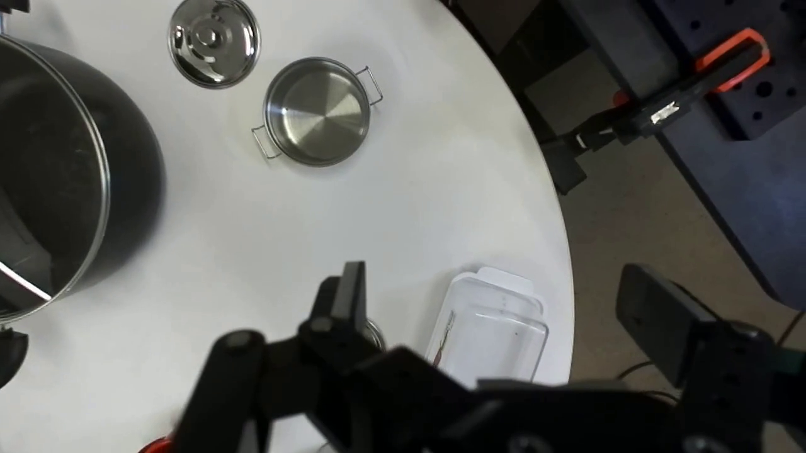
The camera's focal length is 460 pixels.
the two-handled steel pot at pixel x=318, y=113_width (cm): 10
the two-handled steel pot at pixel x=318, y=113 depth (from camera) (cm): 45
